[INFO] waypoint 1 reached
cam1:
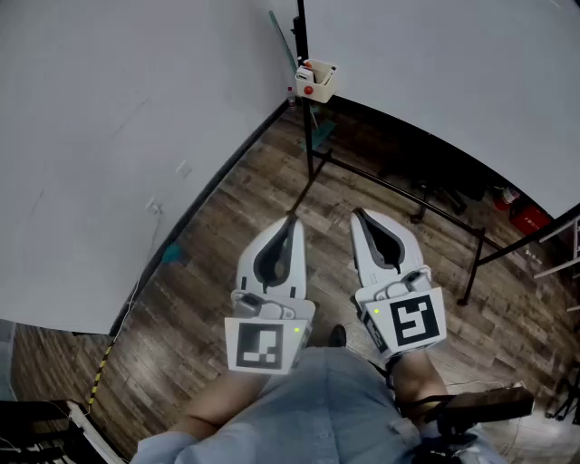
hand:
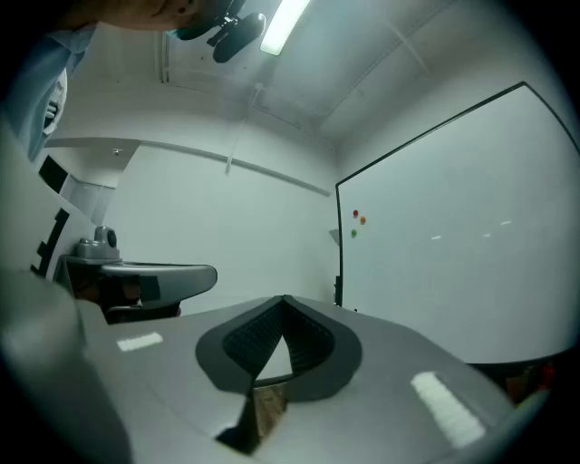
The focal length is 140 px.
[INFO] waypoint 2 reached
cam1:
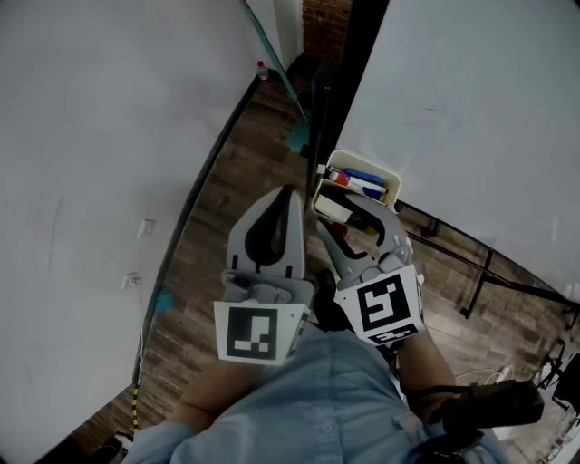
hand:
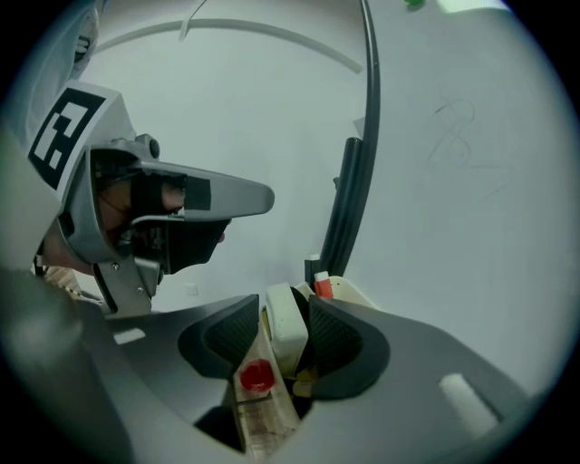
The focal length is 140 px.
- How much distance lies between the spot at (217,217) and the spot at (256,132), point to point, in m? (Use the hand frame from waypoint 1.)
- ~1.10 metres
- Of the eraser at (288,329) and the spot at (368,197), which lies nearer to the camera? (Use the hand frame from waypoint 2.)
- The nearer one is the eraser at (288,329).
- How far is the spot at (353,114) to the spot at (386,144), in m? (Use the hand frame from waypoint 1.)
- Somewhere around 0.67 metres.
